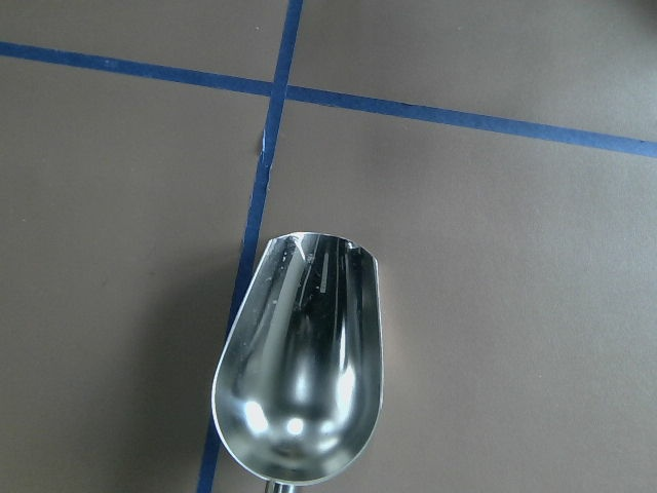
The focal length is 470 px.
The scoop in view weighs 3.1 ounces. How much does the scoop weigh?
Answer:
The scoop weighs 3.1 ounces.
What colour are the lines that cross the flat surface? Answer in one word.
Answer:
Blue
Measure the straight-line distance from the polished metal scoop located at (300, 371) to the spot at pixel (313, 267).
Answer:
~64 mm
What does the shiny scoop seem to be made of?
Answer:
It seems to be made of polished metal.
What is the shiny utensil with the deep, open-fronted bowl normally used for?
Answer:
Scooping up dry goods or ice
